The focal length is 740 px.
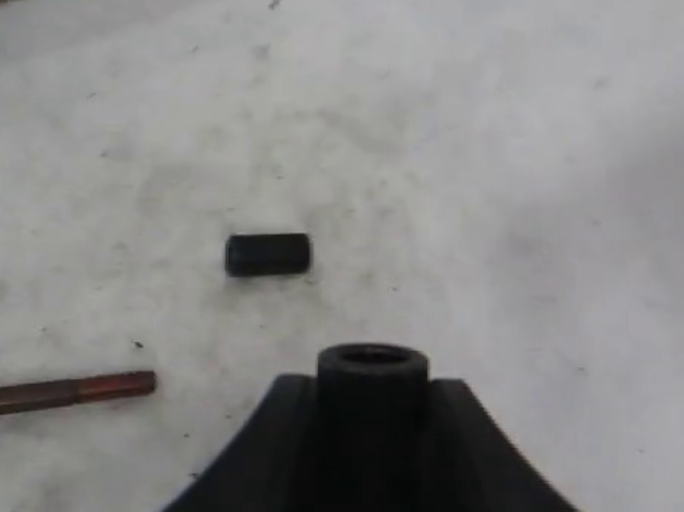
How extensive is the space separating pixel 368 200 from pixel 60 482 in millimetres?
176

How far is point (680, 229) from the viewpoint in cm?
41.4

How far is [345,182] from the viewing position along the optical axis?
35.1 cm

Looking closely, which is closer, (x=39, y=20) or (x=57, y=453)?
(x=57, y=453)

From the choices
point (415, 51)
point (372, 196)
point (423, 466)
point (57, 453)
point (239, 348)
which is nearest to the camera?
point (423, 466)

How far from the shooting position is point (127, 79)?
1.081 ft

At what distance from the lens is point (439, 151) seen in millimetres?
376

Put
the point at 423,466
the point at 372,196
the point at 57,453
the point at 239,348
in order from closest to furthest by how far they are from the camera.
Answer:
the point at 423,466, the point at 57,453, the point at 239,348, the point at 372,196

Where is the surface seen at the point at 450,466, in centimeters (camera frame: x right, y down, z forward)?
(1.4, 2.6, 9.3)

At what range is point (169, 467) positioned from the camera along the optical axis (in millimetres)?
284

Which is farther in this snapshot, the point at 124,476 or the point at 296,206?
the point at 296,206

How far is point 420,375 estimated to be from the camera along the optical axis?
0.109 m

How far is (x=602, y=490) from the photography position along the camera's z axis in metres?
0.342

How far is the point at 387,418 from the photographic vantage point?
10.6 centimetres

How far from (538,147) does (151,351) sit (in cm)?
23.1

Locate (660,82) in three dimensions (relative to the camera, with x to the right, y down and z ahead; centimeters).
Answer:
(19.7, -10.7, 44.9)

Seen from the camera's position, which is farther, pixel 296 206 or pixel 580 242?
pixel 580 242

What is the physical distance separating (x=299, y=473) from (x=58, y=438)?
20.9 centimetres

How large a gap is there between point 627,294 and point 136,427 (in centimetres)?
25.4

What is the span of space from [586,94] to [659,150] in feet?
0.180

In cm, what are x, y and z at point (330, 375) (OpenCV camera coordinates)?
(-0.2, 1.7, 10.8)

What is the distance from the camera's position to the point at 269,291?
321 millimetres

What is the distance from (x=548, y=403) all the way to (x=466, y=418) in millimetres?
266
